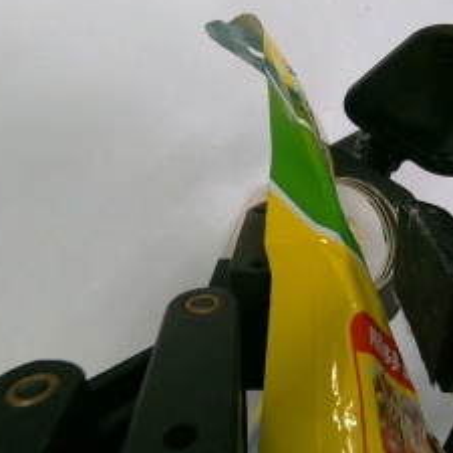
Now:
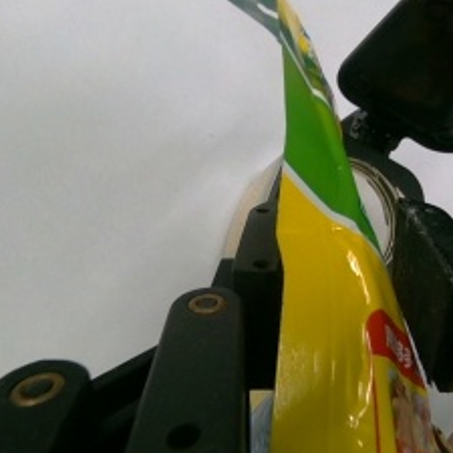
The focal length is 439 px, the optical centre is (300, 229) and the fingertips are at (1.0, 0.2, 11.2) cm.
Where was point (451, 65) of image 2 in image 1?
out of view
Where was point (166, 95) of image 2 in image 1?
[170, 107]
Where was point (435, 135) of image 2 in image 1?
[436, 159]
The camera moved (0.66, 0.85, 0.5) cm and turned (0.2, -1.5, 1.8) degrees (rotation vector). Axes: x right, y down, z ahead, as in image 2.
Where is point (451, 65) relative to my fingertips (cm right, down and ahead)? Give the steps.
Same point in image 1: out of view, so can't triangulate
Estimated depth ≈ 16.4 cm
Right of the camera = (x - centre x) × depth / focal length = (451 - 300) × 16.4 / 439 = 5.6 cm
Down from the camera = (y - centre y) × depth / focal length = (65 - 229) × 16.4 / 439 = -6.1 cm
From the fingertips = (right, down, depth) - fingertips = (5.6, -6.1, 16.4) - (1.0, 0.2, 11.2) = (4.6, -6.3, 5.2) cm
Would closing now pinch that exact spot? no
